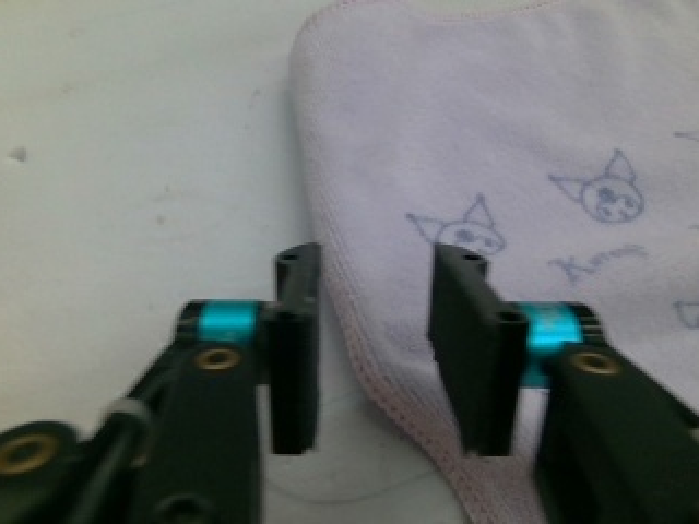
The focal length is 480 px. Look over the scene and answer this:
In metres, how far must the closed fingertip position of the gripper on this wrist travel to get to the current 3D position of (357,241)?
0.019

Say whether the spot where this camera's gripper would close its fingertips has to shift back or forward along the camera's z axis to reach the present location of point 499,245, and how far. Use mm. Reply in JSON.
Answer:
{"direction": "forward", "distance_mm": 22}

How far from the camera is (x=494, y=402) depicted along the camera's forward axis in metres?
0.075

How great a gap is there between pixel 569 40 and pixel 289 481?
18.7 centimetres

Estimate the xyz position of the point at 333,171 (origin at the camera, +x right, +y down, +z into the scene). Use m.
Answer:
(-0.005, -0.027, 0.143)

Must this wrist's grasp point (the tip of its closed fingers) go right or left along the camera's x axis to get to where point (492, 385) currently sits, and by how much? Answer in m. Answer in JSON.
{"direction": "right", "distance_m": 0.017}

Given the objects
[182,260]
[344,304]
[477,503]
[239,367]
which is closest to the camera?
[239,367]

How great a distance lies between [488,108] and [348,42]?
5.6 centimetres

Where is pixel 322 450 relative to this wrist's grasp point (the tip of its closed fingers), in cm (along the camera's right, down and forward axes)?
(-1.2, 3.9, 0.2)

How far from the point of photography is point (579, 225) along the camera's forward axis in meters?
0.144

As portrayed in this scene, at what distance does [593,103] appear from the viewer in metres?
0.175

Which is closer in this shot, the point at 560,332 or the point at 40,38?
the point at 560,332

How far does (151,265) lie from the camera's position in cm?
13.7

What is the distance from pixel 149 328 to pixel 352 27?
129 mm

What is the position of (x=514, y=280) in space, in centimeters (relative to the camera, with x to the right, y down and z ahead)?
(4.3, 0.5, 12.7)

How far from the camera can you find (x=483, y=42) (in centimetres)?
18.4

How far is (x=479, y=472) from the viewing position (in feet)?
0.309

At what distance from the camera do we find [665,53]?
0.620 ft

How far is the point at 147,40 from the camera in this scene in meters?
0.186

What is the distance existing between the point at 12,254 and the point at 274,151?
0.283ft

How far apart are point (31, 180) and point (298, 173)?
0.087 meters

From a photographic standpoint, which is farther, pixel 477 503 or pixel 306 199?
pixel 306 199

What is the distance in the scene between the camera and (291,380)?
2.95 inches

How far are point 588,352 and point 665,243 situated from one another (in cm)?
8.7

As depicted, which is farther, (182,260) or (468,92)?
(468,92)

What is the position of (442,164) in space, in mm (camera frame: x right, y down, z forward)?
(30, -32, 156)

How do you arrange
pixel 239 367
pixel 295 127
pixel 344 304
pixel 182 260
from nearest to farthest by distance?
pixel 239 367, pixel 344 304, pixel 182 260, pixel 295 127
